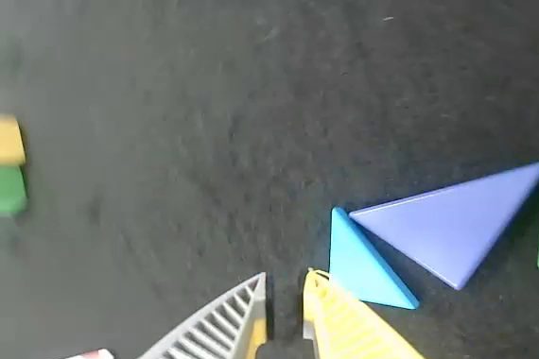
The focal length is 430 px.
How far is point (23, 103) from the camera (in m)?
0.294
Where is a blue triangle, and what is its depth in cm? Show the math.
Position in the image: (448, 227)
Edges: (448, 187), (471, 274)
Span in pixels = √((471 - 448)² + (274 - 187)²) = 90 px
Real span ≈ 3.1 cm
Distance = focal length × real span / span in pixels = 430 × 3.1 / 90 = 14.8 cm
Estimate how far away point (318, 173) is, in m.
0.176
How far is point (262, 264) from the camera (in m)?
0.193
